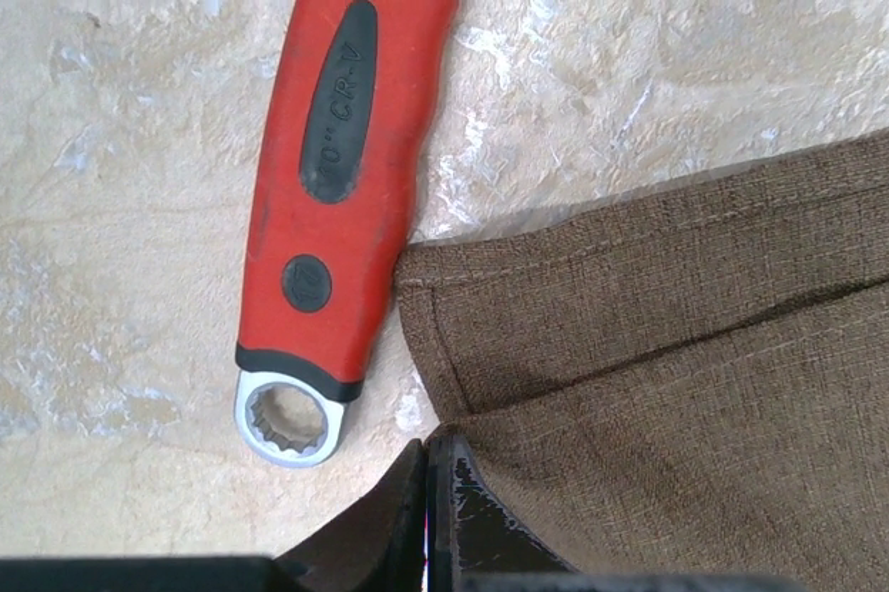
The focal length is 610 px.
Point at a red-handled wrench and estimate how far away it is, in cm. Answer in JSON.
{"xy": [358, 71], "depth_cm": 12.2}
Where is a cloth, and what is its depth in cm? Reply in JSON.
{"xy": [744, 366], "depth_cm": 14.7}
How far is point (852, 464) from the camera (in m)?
0.154
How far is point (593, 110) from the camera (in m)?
0.133
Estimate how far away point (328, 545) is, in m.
0.082
